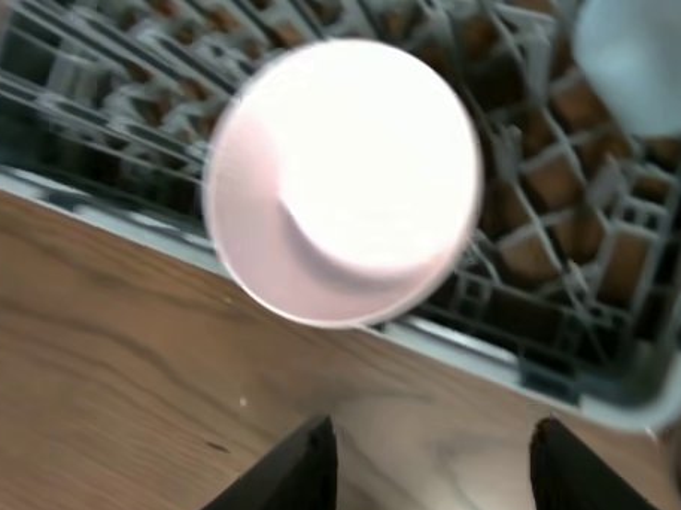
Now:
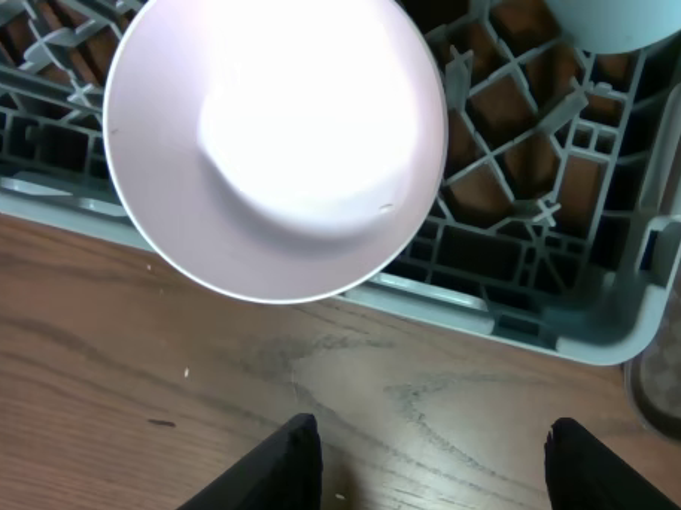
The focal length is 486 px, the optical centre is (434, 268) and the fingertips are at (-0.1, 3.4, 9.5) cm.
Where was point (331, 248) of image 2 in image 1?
[375, 286]
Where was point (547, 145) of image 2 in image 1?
[594, 218]
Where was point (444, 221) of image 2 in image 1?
[491, 282]
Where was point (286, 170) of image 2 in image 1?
[348, 220]
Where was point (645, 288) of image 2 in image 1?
[673, 354]
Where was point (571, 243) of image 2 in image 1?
[615, 315]
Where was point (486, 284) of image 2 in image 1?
[526, 345]
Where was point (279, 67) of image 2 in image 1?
[351, 136]
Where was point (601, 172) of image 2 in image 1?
[647, 248]
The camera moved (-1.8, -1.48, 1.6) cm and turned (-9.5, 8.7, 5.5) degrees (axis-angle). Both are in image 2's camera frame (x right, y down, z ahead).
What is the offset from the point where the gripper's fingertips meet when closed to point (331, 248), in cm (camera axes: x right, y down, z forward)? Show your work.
Same point in image 1: (375, 286)
Lens distortion: small
With the camera's turn undone = (375, 286) rotated by (9.5, -8.7, -5.5) degrees = (296, 214)
Disparity in x = 296 − 331 = -35 px
Pixels from centre = 296 − 434 = -138 px
Depth = (focal length × move right − pixels from centre × move ahead) / disparity = (486 × (-1.8) − (-138) × 1.6) / (-35) = (-874.8 − (-220.8)) / (-35) = -654 / (-35) = 18.7 cm
Right of the camera = (x − centre x) × depth / focal length = (331 − 434) × 18.7 / 486 = -4.0 cm
Down from the camera = (y − centre y) × depth / focal length = (248 − 268) × 18.7 / 486 = -0.8 cm
From the fingertips = (right, down, depth) − fingertips = (-4.0, -0.8, 18.7) − (-0.1, 3.4, 9.5) = (-3.9, -4.2, 9.2) cm
Would closing now pinch that exact spot? no
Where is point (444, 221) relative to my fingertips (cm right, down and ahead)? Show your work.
Same point in image 1: (491, 282)
Lens distortion: small
With the camera's turn undone = (491, 282) rotated by (9.5, -8.7, -5.5) degrees = (414, 199)
Disparity in x = 414 − 444 = -30 px
Pixels from centre = 414 − 434 = -20 px
Depth = (focal length × move right − pixels from centre × move ahead) / disparity = (486 × (-1.8) − (-20) × 1.6) / (-30) = (-874.8 − (-32)) / (-30) = -842.8 / (-30) = 28.1 cm
Right of the camera = (x − centre x) × depth / focal length = (444 − 434) × 28.1 / 486 = 0.6 cm
Down from the camera = (y − centre y) × depth / focal length = (221 − 268) × 28.1 / 486 = -2.7 cm
From the fingertips = (right, down, depth) − fingertips = (0.6, -2.7, 28.1) − (-0.1, 3.4, 9.5) = (0.7, -6.1, 18.6) cm
Would closing now pinch that exact spot? no
